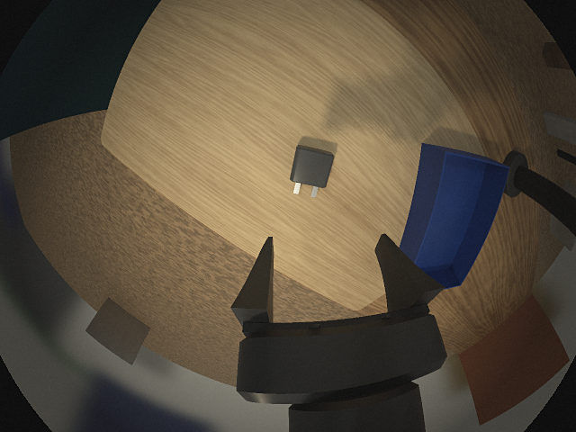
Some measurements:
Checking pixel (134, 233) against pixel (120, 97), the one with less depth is pixel (120, 97).
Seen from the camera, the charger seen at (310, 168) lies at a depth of 21.9 cm.
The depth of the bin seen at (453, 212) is 25.0 cm.
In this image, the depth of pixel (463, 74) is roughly 15.1 cm.
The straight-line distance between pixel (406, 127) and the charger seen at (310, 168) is 13.9 cm.
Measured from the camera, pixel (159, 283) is 136.8 cm away.
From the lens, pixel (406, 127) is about 20.4 cm away.
